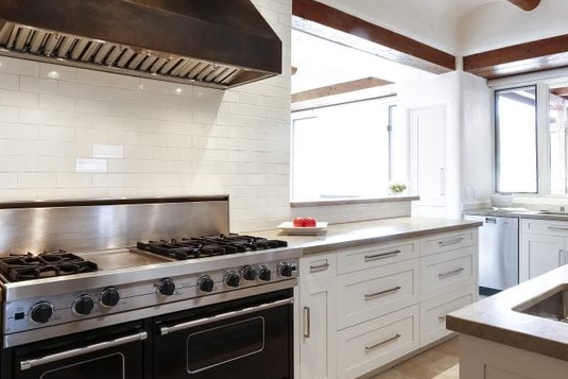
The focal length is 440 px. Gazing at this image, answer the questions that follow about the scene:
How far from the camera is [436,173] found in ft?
17.6

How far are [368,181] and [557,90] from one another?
253 cm

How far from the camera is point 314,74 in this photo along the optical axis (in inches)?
240

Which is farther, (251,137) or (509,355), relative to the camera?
(251,137)

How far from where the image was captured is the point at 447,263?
130 inches

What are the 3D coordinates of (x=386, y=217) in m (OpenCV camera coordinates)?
(0.90, 0.24, 3.97)

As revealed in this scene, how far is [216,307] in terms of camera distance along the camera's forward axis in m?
1.93

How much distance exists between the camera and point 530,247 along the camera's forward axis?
15.2 ft

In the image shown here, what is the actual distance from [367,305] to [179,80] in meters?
1.69

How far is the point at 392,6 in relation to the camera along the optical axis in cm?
422

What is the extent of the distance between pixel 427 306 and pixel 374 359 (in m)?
0.64

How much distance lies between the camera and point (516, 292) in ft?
4.63

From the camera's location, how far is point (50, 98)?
79.2 inches

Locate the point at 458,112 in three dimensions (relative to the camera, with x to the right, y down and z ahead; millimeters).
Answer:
(1932, -861, 5119)

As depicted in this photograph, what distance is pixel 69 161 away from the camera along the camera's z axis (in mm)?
2078

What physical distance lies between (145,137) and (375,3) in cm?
267

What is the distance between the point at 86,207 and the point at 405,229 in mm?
1998

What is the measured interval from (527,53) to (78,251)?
15.4 feet

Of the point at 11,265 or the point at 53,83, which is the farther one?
the point at 53,83

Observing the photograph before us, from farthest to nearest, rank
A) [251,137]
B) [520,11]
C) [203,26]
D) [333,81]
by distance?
[333,81]
[520,11]
[251,137]
[203,26]

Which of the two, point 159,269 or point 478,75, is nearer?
point 159,269

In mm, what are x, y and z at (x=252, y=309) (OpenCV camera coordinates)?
(-149, 557, 2042)

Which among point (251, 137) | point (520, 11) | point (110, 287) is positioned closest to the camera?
point (110, 287)
